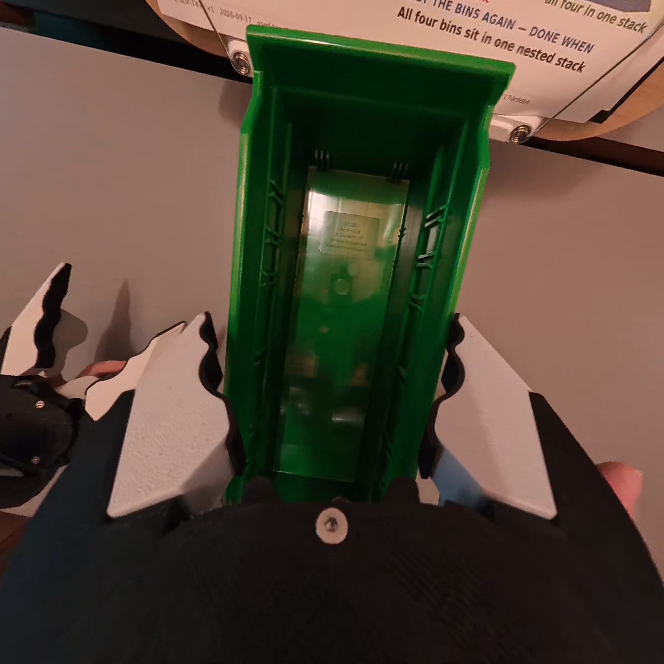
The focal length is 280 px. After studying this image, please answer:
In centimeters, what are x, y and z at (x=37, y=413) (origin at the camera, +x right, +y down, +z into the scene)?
(-23.2, 6.4, 21.9)

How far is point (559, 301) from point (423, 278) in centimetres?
24.9

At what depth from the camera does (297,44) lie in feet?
0.36

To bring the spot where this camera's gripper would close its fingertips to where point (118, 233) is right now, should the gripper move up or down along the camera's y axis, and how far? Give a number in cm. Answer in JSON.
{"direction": "up", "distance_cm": 9.4}

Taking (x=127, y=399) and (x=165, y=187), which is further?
(x=165, y=187)

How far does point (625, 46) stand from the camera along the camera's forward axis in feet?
0.47

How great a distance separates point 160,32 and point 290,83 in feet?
0.87

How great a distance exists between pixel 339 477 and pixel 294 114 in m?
0.26

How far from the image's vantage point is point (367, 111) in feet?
0.46

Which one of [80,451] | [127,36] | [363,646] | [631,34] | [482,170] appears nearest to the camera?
[363,646]

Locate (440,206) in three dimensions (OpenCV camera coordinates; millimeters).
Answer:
(58, -67, 150)

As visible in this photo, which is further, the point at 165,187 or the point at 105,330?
the point at 105,330

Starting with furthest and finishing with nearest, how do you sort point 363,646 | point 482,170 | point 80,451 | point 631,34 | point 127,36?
point 127,36 → point 631,34 → point 482,170 → point 80,451 → point 363,646

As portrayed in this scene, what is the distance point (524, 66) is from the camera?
15.8 centimetres

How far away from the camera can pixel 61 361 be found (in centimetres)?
25.6

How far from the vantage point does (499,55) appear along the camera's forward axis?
15.7cm

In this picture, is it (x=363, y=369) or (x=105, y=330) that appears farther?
(x=105, y=330)

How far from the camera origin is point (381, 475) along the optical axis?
18.1 centimetres

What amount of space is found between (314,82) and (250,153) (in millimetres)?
47

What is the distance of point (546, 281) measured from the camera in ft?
0.99

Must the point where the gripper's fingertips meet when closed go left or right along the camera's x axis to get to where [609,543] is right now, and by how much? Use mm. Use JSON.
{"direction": "right", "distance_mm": 51}

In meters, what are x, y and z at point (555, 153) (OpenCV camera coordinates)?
(0.223, -0.178, 0.278)

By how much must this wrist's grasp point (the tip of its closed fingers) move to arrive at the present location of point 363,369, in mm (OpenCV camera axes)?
(25, 44, 69)

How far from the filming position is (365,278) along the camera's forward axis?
0.21m

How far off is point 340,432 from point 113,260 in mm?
314

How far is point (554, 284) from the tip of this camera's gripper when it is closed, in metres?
0.29

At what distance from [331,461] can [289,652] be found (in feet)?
0.69
